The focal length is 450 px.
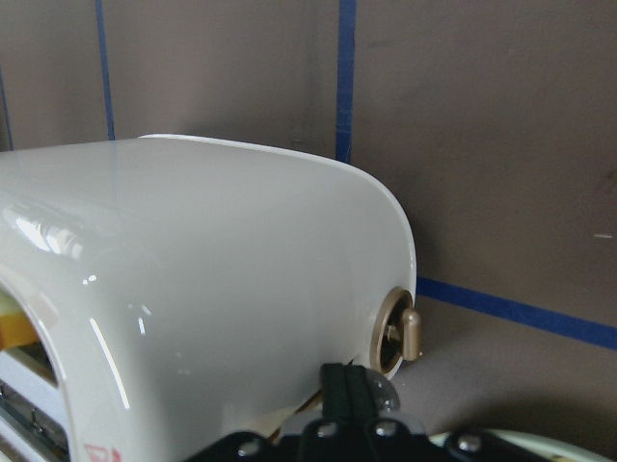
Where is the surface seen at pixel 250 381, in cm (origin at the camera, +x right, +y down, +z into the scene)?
(-1.8, 4.5, 13.3)

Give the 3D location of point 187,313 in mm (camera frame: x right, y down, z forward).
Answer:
(-33, 22, 122)

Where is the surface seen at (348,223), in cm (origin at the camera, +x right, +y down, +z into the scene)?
(1.5, -0.3, 18.2)

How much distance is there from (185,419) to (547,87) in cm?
17.8

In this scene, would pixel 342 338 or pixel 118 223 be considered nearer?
pixel 118 223

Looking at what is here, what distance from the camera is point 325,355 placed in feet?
0.521

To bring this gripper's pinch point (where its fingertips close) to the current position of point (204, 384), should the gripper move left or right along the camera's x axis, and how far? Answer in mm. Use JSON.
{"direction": "left", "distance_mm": 40}

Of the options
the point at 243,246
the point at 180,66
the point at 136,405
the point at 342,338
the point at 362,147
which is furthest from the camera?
the point at 180,66

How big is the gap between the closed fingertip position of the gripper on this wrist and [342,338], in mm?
19

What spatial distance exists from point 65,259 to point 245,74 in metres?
0.195

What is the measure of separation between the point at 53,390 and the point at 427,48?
0.201 meters

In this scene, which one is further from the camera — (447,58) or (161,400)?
(447,58)

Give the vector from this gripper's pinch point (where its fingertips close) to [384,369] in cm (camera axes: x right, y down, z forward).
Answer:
(1.9, 0.1, 2.9)

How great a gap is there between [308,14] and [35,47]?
13.90 inches

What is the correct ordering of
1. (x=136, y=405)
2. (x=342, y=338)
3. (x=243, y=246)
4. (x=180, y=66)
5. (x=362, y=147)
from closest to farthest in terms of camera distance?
1. (x=136, y=405)
2. (x=243, y=246)
3. (x=342, y=338)
4. (x=362, y=147)
5. (x=180, y=66)

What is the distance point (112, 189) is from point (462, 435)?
12.8 centimetres

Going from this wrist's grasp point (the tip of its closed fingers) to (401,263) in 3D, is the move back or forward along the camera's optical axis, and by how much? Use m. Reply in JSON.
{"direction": "forward", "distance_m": 0.047}

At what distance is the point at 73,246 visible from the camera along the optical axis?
12.0 centimetres

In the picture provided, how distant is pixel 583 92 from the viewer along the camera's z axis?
17.3cm

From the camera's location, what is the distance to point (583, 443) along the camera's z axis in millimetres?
199

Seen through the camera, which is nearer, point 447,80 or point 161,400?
point 161,400

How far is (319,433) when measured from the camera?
11.1 centimetres

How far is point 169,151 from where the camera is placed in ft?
0.679

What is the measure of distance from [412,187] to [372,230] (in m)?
0.046

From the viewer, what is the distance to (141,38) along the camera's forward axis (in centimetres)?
33.8

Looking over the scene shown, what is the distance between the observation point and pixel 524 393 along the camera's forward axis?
21.2cm

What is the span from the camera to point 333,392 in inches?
5.36
